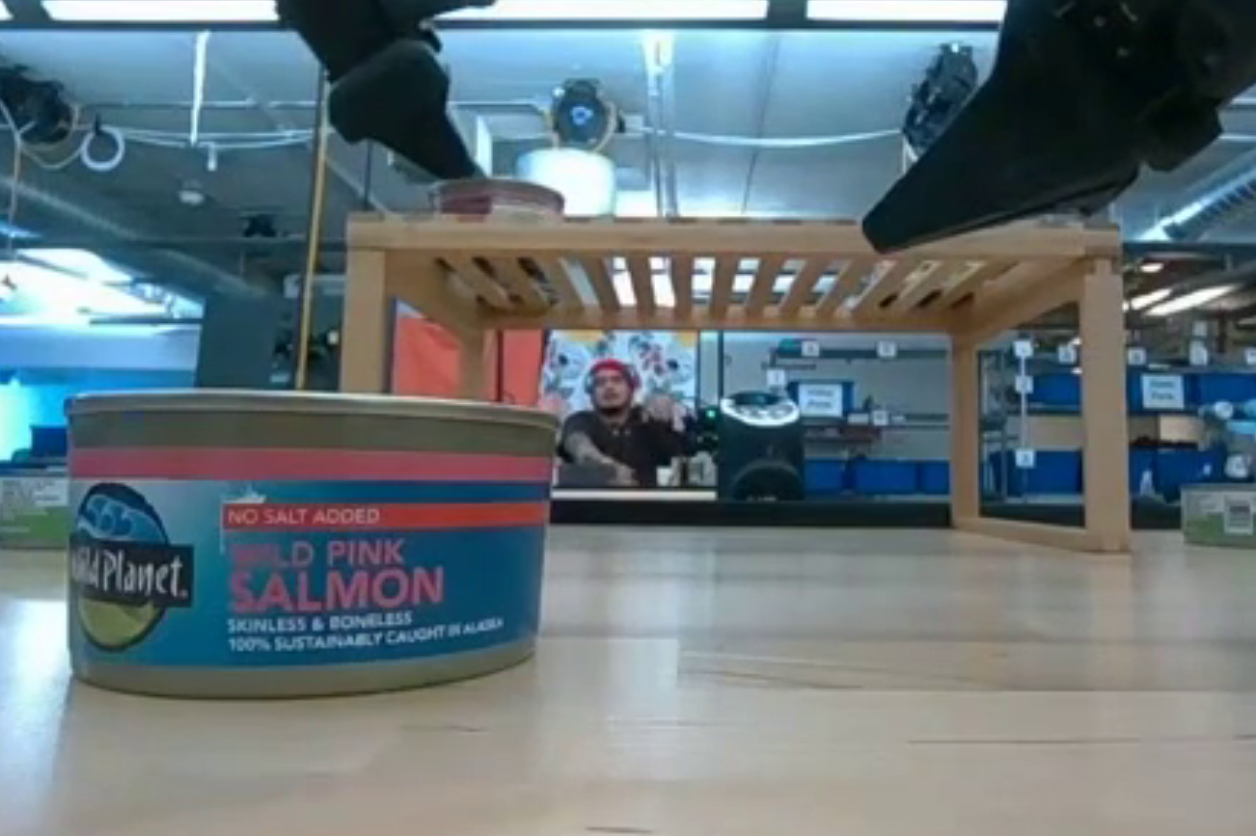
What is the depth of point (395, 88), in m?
0.464
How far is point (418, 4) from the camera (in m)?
0.512
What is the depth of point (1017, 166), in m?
0.267
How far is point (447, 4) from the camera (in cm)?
51.8
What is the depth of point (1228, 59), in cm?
19.6
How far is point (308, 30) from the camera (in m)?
0.510
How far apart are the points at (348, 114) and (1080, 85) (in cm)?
34.7
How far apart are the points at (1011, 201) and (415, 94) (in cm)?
31.3
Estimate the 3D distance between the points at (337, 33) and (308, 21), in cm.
1.6
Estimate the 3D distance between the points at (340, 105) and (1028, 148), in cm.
33.4
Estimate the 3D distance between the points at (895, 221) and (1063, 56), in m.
0.063
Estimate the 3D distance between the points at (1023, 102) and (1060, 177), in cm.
2.6
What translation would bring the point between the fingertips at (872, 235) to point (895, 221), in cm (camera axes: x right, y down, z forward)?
0.5, -0.3, -0.9
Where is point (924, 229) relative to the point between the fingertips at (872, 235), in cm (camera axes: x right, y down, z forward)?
1.3, 0.0, -1.2
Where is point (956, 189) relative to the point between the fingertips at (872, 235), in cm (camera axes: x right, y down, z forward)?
2.1, -1.1, -1.7
